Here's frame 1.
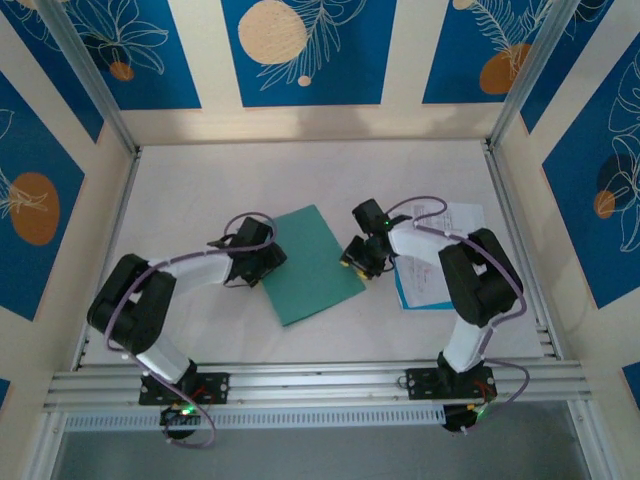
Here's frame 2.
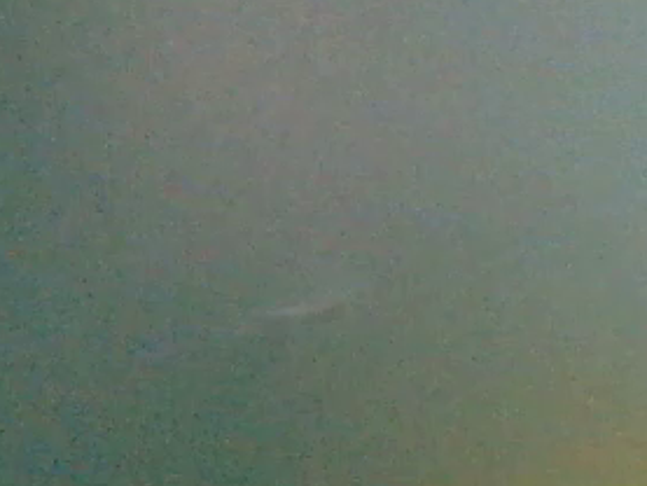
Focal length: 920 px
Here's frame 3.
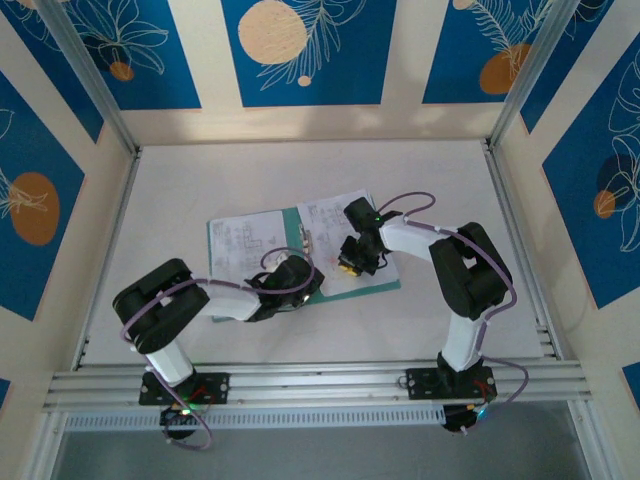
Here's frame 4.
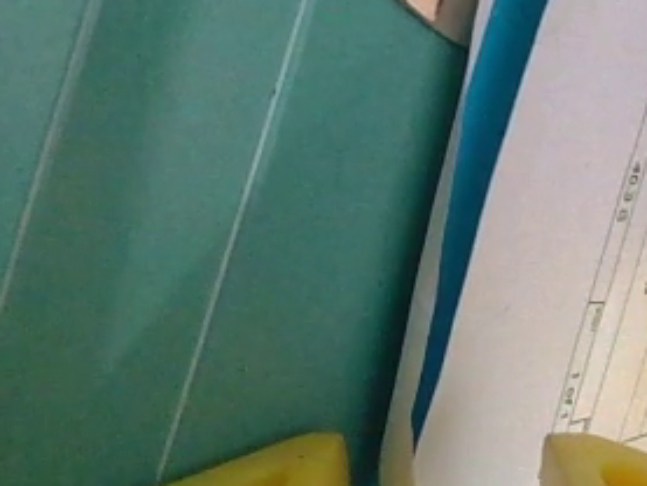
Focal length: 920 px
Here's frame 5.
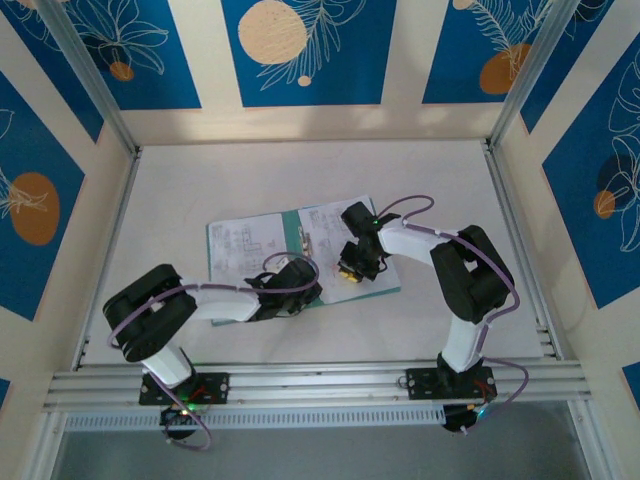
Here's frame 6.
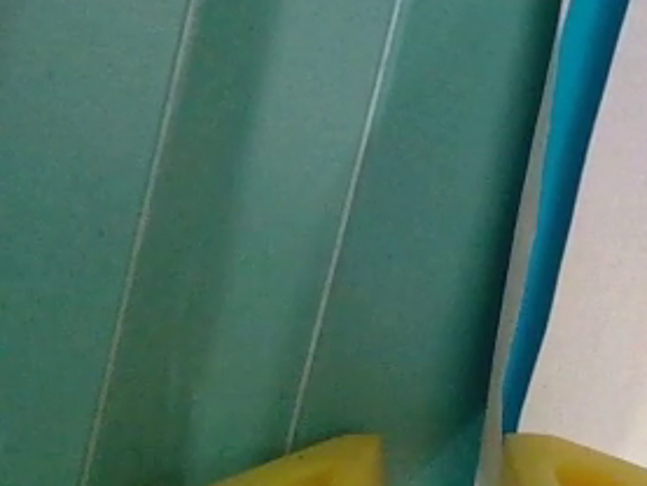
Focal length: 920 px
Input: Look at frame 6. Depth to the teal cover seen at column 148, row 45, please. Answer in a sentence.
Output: The distance between the lens and the teal cover seen at column 148, row 45 is 2.9 inches.
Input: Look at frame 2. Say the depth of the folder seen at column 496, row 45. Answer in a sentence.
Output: The folder seen at column 496, row 45 sits 3.0 inches from the camera.
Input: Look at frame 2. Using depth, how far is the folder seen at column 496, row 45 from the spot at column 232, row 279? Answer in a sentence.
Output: The folder seen at column 496, row 45 and the spot at column 232, row 279 sit about 1.1 inches from each other.
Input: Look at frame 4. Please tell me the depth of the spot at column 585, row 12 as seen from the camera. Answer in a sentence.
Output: Relative to the camera, the spot at column 585, row 12 sits at a depth of 3.9 inches.
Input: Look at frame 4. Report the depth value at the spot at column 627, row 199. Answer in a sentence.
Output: From where the picture was taken, the spot at column 627, row 199 is about 4.6 inches away.
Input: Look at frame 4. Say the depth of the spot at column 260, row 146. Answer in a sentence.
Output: In camera coordinates, the spot at column 260, row 146 has a depth of 3.2 inches.
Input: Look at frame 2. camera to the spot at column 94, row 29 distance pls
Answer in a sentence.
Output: The distance from the camera to the spot at column 94, row 29 comes out to 2.7 inches.
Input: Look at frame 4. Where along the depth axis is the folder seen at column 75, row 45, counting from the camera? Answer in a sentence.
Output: The depth of the folder seen at column 75, row 45 is 2.6 inches.
